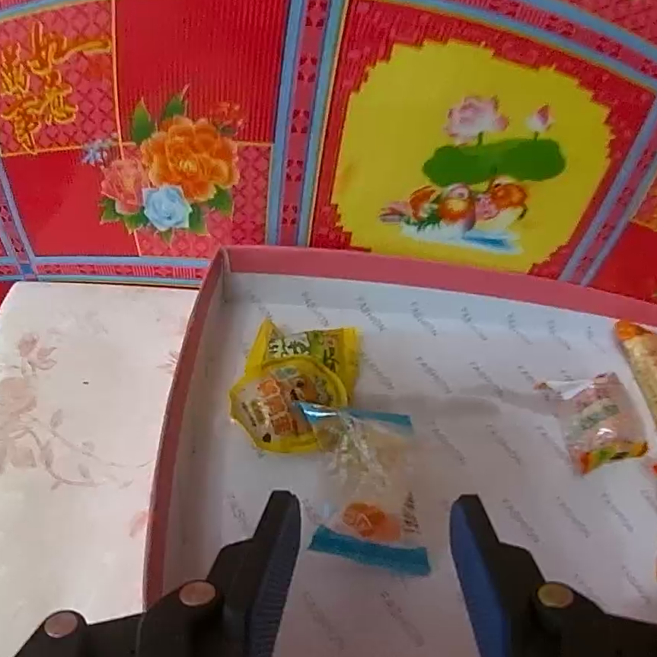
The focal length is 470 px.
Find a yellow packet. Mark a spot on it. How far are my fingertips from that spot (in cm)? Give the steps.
Where the fingertips would meet: pixel (371, 505), depth ≈ 13.1 cm
Yellow packet: pixel (337, 348), depth ≈ 19.1 cm
Ahead = object depth − fingertip depth = 19.1 − 13.1 = 6.0 cm
Right of the fingertips ≈ -1.4 cm
Down from the fingertips ≈ -4.9 cm
Distance = √(ahead² + right² + down²) = √(6.0² + (-1.4)² + (-4.9)²) = 7.9 cm
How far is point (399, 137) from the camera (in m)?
0.165
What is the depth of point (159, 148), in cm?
15.9
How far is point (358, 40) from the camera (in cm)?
13.2
